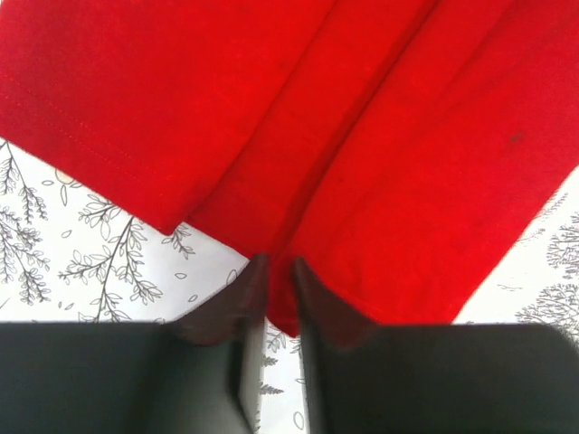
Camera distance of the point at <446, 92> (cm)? Roughly 14 cm.
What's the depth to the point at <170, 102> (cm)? 14 cm, roughly.
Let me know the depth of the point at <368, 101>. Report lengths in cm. Somewhere near 14 cm.
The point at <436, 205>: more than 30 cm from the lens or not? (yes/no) No
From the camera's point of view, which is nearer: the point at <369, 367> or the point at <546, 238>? The point at <369, 367>, by the look of it.
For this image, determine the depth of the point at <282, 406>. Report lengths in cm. The point at <282, 406> sits about 19 cm away.
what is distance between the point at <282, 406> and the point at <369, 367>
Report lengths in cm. Straight line: 18 cm.
